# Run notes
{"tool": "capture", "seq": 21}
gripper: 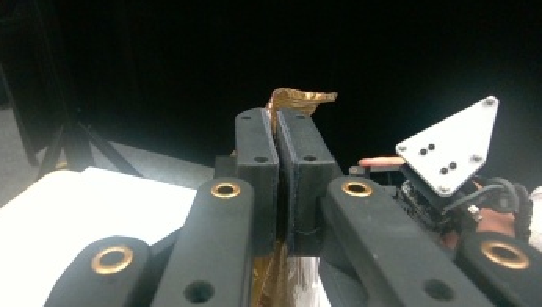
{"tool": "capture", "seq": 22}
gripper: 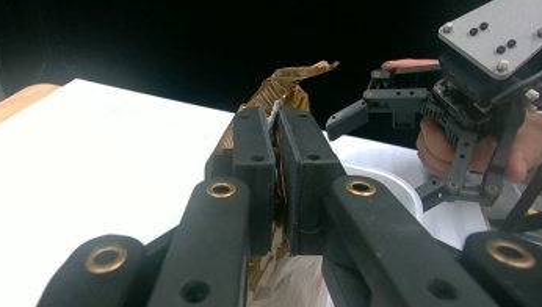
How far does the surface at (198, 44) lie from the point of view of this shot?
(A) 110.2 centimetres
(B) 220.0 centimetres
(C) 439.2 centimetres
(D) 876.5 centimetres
A
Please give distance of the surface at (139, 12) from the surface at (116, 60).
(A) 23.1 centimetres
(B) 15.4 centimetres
A
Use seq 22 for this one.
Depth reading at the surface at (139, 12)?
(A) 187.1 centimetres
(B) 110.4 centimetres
B
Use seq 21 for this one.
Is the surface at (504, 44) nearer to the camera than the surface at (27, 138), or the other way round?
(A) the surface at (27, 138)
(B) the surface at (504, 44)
B
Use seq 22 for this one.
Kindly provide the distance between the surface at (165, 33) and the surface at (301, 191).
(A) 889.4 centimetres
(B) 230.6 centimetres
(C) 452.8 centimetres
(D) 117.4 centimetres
D
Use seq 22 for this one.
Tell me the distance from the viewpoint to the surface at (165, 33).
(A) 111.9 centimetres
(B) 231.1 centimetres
A
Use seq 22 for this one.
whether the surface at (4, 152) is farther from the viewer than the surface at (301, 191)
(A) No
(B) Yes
B
